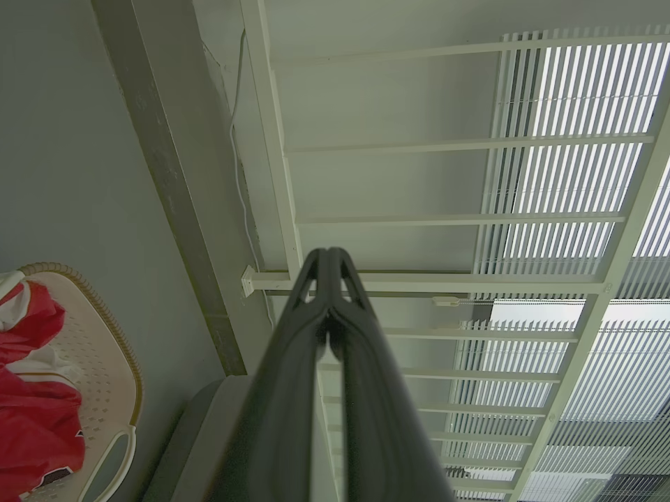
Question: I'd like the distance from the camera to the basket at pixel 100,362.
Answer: 45.2 centimeters

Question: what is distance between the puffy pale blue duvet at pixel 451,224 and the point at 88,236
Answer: no puffy pale blue duvet in this image

